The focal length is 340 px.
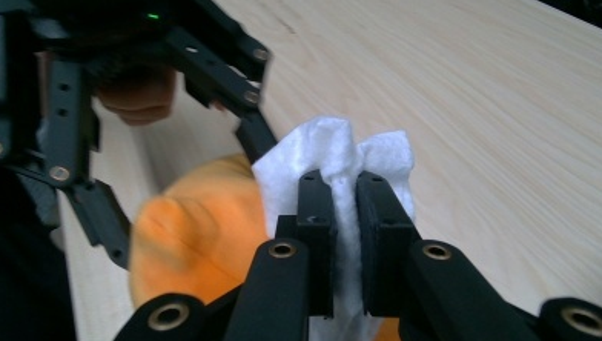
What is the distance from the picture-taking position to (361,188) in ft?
0.305

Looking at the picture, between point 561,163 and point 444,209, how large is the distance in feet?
0.383

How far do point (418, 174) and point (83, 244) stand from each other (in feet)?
0.792

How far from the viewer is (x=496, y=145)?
0.278m

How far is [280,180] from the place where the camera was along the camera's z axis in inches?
4.11

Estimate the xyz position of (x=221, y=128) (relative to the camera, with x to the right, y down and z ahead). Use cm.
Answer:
(-6.9, -3.7, 29.1)

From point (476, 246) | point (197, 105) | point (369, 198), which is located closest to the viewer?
point (369, 198)

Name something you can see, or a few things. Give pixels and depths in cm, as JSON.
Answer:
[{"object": "white wipe", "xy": [335, 152], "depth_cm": 10.4}]

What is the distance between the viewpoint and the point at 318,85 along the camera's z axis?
1.083 ft

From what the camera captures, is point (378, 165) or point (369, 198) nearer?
point (369, 198)

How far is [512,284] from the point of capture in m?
0.202

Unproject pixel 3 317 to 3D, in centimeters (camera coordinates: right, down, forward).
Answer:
(-21.2, 10.5, 24.1)

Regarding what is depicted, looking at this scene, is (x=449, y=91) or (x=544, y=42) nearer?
(x=449, y=91)

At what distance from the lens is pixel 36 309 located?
0.253 metres

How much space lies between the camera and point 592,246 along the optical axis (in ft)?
0.715

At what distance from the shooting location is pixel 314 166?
0.342ft

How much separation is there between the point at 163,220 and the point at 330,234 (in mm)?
56

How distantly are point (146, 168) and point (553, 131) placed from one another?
347 mm
